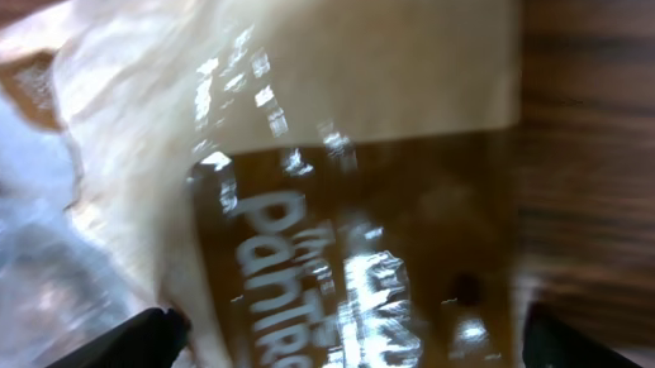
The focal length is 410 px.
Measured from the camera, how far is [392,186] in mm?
90

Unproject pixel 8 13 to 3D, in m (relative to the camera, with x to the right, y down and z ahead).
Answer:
(-0.086, -0.046, 0.115)

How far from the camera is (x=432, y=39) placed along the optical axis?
7.9 cm

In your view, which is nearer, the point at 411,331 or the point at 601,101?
the point at 601,101

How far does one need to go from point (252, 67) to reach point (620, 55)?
7.1 cm

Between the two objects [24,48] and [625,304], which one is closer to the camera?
[625,304]

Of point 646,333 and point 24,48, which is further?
point 24,48

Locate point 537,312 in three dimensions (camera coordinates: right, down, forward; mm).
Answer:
(47, 29, 89)

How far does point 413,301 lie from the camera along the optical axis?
98 millimetres

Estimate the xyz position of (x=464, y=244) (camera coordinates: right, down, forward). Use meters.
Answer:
(0.031, 0.014, 0.091)

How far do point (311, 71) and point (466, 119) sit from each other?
34 millimetres

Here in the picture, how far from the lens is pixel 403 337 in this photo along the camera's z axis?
101mm

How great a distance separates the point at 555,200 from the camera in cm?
8.1

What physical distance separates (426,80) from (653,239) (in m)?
0.055

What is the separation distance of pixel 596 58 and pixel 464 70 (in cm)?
2.3

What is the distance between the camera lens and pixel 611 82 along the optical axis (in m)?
0.071

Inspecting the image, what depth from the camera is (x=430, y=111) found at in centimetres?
8.4

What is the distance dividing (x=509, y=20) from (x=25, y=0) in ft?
0.393

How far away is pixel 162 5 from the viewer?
9.6cm

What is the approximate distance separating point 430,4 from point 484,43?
0.013 metres

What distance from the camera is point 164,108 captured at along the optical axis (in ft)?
0.324
